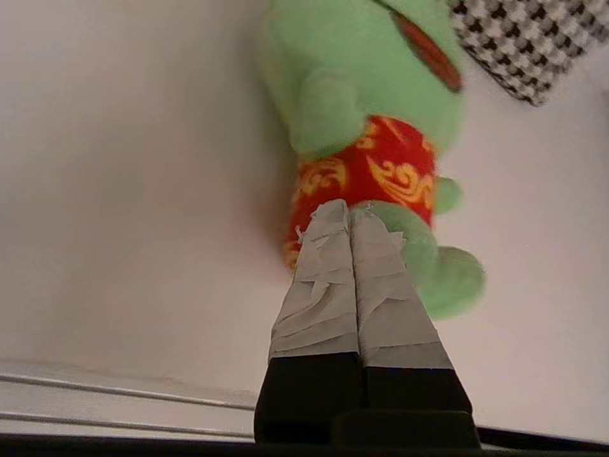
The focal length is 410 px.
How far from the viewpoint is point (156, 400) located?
15.7 cm

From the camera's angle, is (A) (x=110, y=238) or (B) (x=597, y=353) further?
(B) (x=597, y=353)

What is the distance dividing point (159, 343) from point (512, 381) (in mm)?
267

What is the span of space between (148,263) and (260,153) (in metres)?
0.083

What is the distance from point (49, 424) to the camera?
0.136m

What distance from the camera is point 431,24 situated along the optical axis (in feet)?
0.613

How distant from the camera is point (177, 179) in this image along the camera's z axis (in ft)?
0.610

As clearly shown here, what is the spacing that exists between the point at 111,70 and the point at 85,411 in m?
0.139

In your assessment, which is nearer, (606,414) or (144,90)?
(144,90)

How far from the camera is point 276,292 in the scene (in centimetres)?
20.1

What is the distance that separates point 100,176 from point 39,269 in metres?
0.043

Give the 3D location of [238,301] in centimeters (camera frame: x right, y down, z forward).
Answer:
(-3.0, 3.4, 18.8)

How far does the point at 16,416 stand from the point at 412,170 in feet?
0.547

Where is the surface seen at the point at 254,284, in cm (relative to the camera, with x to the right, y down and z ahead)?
(-2.4, 2.7, 19.5)

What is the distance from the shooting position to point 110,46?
18.2 cm

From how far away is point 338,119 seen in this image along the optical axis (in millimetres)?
167

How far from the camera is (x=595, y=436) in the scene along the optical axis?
358 millimetres

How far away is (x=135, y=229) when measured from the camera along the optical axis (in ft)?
0.554

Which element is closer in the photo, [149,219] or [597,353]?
[149,219]

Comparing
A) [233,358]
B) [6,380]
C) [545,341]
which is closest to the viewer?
[6,380]

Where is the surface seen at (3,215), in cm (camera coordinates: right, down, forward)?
(-10.6, -0.5, 14.3)

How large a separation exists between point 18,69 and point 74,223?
63mm

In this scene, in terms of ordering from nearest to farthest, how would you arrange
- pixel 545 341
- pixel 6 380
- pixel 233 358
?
pixel 6 380, pixel 233 358, pixel 545 341
